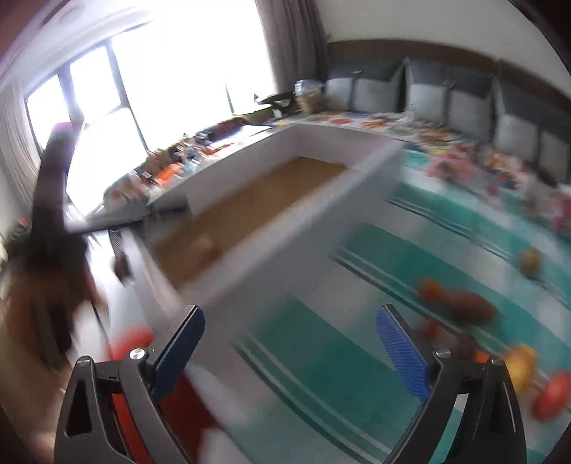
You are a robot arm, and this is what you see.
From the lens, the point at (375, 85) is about 1029 millimetres away.
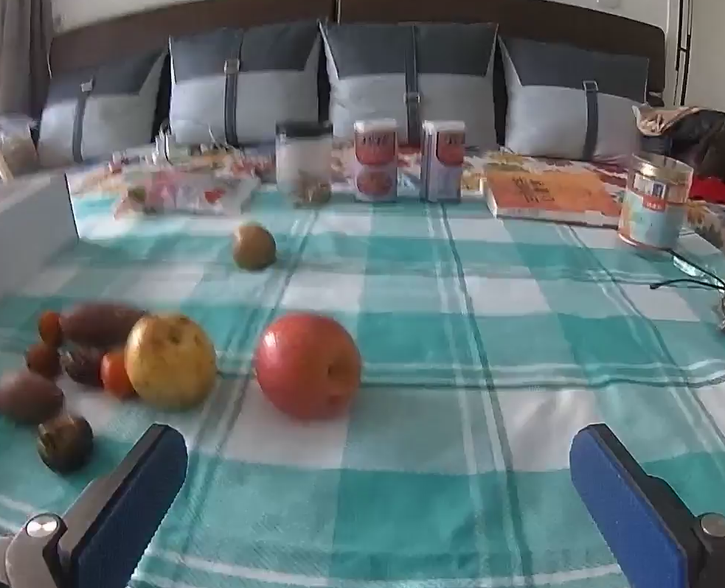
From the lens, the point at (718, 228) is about 965 millimetres away.
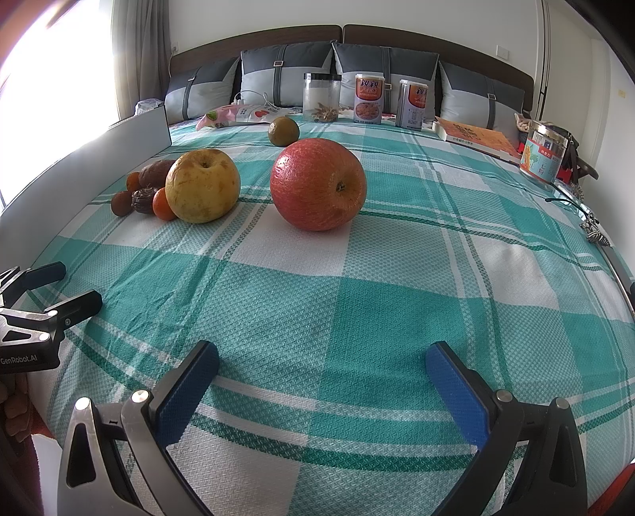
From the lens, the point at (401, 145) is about 357 millimetres away.
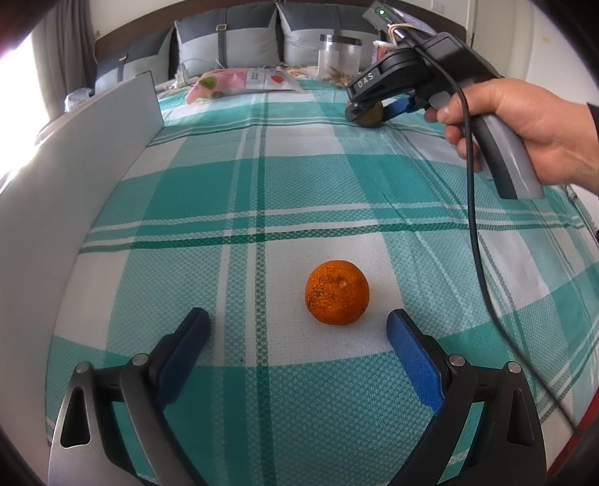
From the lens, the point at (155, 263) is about 134 millimetres away.
